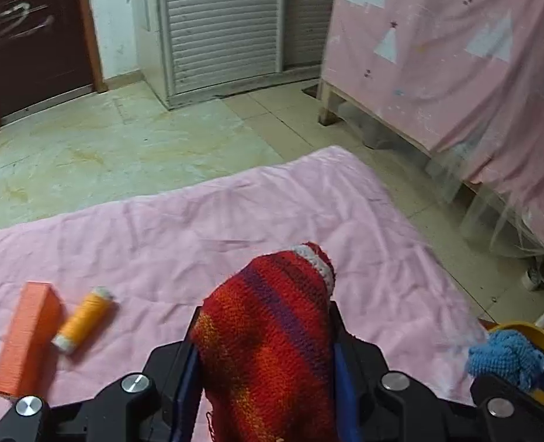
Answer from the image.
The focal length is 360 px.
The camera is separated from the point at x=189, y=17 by 164 cm.
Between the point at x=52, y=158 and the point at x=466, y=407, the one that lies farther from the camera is the point at x=52, y=158.
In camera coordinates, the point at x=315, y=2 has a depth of 198 cm.
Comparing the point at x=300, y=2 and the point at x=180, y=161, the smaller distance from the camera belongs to the point at x=180, y=161.
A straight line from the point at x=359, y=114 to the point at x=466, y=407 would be 173 cm long.
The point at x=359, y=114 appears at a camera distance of 166 cm.
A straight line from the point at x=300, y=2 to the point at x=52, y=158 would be 171 cm long.
